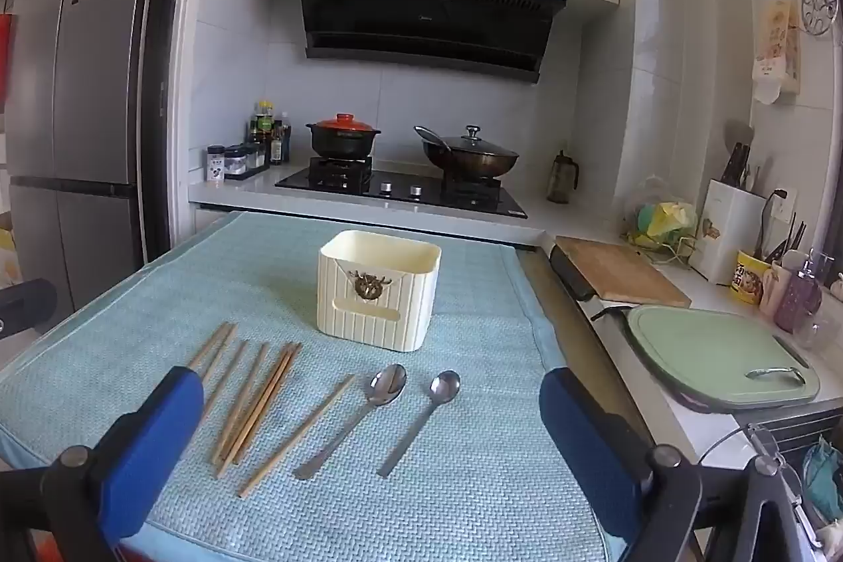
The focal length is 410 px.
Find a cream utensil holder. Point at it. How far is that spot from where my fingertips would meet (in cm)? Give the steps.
Where the fingertips would meet: pixel (373, 359), depth ≈ 12.9 cm
Cream utensil holder: pixel (374, 281), depth ≈ 53.9 cm
Ahead = object depth - fingertip depth = 53.9 - 12.9 = 41.0 cm
Right of the fingertips ≈ 0.5 cm
Down from the fingertips ≈ 0.8 cm
Distance = √(ahead² + right² + down²) = √(41.0² + 0.5² + 0.8²) = 41.0 cm
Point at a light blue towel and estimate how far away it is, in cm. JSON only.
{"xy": [481, 530], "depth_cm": 29.3}
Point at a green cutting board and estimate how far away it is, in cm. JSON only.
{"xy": [702, 353], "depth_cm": 43.8}
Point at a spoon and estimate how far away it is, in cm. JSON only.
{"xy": [388, 383], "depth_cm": 47.0}
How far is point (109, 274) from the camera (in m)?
1.22
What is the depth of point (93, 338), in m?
0.49
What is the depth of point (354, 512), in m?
0.31
